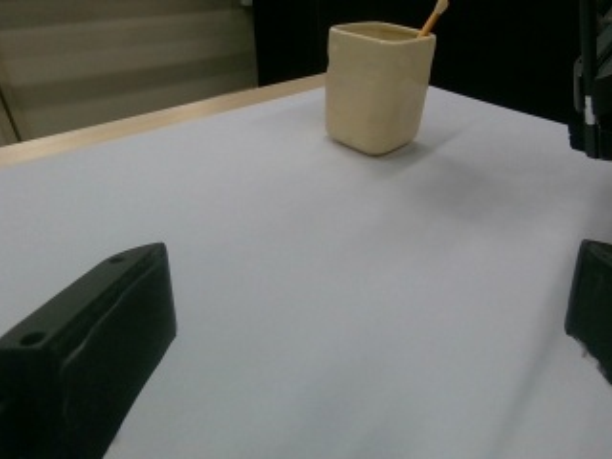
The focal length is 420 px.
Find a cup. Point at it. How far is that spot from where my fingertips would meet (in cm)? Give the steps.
Where the fingertips would meet: pixel (367, 253), depth ≈ 11.2 cm
Cup: pixel (381, 54), depth ≈ 35.6 cm
Ahead = object depth − fingertip depth = 35.6 − 11.2 = 24.4 cm
Right of the fingertips ≈ 3.6 cm
Down from the fingertips ≈ -15.8 cm
Distance = √(ahead² + right² + down²) = √(24.4² + 3.6² + (-15.8)²) = 29.3 cm
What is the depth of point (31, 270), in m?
0.254
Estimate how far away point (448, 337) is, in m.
0.233
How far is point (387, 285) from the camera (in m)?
0.265
